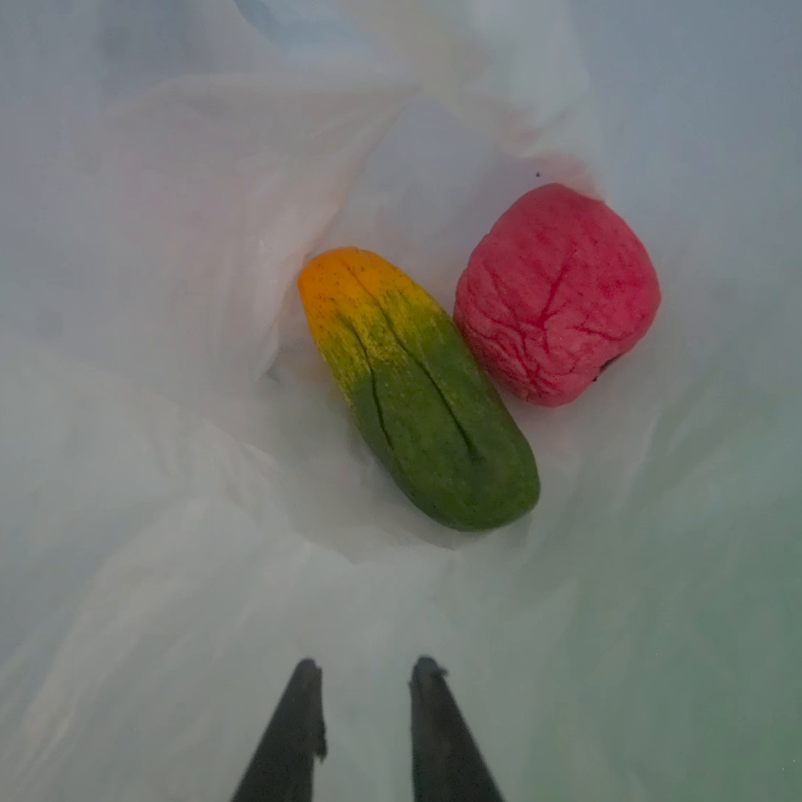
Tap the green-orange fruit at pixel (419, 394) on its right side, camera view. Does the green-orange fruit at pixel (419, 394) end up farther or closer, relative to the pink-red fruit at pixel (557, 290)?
Farther.
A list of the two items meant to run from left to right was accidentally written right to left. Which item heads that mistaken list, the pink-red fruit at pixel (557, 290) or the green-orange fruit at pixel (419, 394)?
The pink-red fruit.
